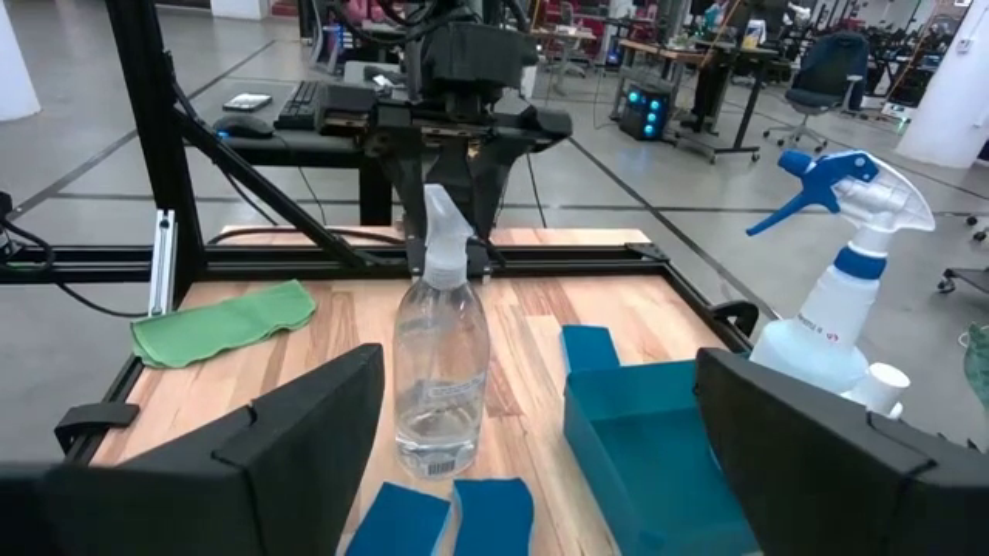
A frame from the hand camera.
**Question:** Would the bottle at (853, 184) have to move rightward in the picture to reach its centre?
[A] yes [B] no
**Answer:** B

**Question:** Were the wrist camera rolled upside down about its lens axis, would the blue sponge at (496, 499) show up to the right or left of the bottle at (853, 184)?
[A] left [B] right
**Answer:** B

